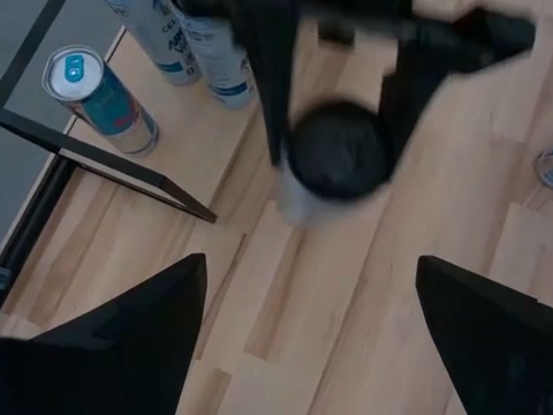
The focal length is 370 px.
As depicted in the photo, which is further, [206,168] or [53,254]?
[53,254]

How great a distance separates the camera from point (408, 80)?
0.19 m

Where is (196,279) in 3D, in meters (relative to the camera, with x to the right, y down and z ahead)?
(-0.020, 0.018, 0.093)

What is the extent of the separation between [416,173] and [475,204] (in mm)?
79

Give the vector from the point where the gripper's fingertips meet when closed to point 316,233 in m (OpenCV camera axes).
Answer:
(0.035, 0.011, 0.339)

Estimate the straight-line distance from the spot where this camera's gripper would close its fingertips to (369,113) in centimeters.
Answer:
10.3

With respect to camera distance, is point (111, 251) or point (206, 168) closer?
point (206, 168)

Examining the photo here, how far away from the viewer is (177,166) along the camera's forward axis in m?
0.43

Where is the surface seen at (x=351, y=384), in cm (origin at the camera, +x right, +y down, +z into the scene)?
(8.4, 19.7, 40.9)

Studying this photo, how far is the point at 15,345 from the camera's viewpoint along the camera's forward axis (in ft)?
0.13

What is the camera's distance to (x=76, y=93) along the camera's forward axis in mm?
312

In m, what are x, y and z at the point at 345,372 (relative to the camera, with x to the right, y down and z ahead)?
(0.077, 0.185, 0.412)

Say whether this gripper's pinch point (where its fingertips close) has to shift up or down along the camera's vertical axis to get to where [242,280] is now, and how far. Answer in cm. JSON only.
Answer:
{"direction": "down", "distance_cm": 6.6}

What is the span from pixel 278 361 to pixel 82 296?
245 mm

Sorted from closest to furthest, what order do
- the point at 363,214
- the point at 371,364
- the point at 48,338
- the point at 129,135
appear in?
the point at 48,338 → the point at 129,135 → the point at 371,364 → the point at 363,214

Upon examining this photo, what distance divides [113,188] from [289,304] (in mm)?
264

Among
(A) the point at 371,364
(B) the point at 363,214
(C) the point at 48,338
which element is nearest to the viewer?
(C) the point at 48,338

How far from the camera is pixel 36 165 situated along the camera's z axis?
1.43 meters

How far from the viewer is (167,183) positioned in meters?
0.30

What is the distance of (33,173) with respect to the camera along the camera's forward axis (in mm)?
1424

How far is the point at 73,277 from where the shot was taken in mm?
454

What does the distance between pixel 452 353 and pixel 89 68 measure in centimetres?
33.7

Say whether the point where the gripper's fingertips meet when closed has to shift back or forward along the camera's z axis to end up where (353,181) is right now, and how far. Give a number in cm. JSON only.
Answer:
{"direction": "forward", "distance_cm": 6.3}

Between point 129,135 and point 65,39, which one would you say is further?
point 65,39

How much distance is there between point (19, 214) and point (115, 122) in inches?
8.38

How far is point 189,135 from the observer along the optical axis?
0.44 meters

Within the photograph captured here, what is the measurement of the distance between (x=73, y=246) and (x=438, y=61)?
0.45 m
